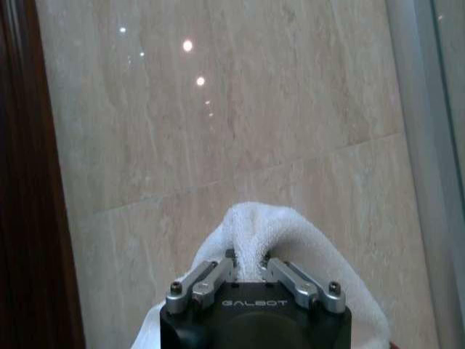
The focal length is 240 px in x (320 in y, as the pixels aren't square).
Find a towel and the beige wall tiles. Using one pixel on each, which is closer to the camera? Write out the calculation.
Towel: at (270, 236), depth ≈ 18.1 cm
Beige wall tiles: at (218, 131), depth ≈ 34.2 cm
Comparison: 18.1 < 34.2
Answer: towel
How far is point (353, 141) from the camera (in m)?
0.343
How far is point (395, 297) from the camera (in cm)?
33.7
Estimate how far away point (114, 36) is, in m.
0.343
